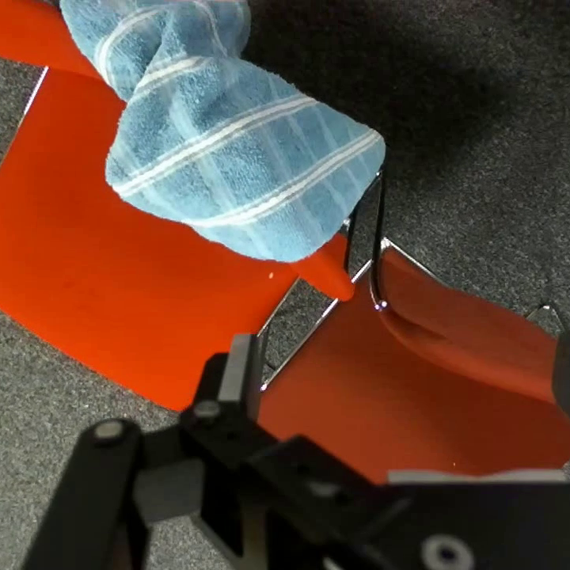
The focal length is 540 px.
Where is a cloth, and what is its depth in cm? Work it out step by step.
Location: (237, 159)
Endpoints: (120, 196), (251, 64)
Span in the image = √((251 - 120)² + (196 - 64)²) = 186 px
Actual span ≈ 13.8 cm
Distance from the camera = focal length · actual span / span in the image = 540 · 13.8 / 186 = 40.1 cm
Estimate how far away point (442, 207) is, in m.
1.141
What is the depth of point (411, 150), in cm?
110.8
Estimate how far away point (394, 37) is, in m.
1.036
